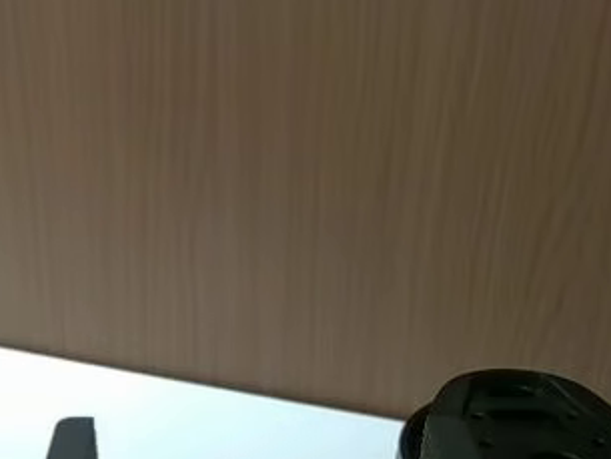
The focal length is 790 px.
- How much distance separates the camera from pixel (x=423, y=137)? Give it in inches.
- Around 16.5in.
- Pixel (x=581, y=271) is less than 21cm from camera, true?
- No
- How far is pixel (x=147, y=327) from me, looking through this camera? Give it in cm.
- Looks like 49.5cm.
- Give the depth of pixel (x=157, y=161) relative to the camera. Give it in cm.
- Depth: 45.5cm.
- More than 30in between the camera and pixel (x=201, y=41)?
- No
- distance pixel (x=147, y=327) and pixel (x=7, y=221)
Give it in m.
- About 0.114m apart.
